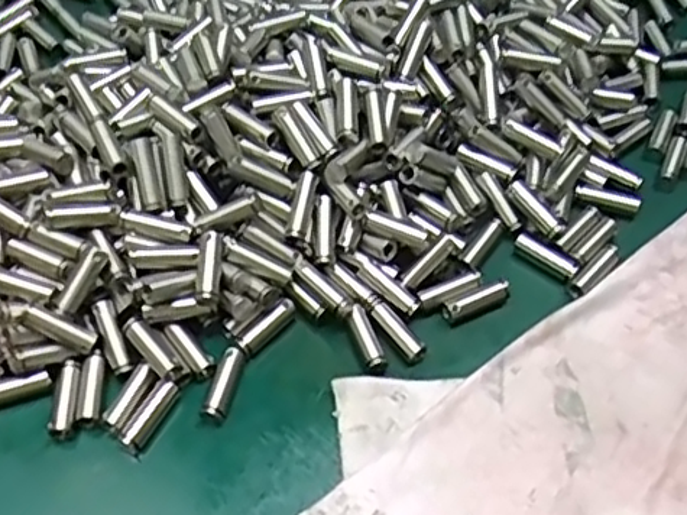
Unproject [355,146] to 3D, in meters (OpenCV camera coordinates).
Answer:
(0.004, -0.040, 0.301)

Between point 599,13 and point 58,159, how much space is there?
24.6 cm

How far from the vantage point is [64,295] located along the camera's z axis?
0.882 ft

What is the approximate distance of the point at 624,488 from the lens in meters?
0.26

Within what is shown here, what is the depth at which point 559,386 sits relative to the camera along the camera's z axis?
0.902 feet

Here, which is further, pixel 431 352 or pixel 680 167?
pixel 680 167

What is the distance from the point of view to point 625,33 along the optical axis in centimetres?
37.3

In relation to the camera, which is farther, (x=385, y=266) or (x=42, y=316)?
(x=385, y=266)

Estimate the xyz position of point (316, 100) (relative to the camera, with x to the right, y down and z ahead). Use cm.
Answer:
(-1.0, -5.8, 30.8)

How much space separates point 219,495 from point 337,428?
0.138 ft

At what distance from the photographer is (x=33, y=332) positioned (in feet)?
0.87

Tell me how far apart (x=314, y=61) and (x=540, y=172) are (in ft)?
0.32

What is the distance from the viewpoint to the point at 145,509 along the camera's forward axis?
249 millimetres

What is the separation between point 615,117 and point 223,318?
0.18m

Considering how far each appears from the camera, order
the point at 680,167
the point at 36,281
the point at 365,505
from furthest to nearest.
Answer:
the point at 680,167, the point at 36,281, the point at 365,505

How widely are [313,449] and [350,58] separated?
147 mm

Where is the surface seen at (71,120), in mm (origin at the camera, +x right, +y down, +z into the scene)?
(-101, -51, 309)

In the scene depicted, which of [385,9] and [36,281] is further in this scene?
[385,9]

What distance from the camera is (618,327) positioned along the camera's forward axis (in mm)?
289

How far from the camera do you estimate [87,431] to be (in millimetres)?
263

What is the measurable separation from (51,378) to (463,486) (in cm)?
13.5

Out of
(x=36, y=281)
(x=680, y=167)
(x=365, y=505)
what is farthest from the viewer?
(x=680, y=167)

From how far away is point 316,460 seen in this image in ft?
0.85
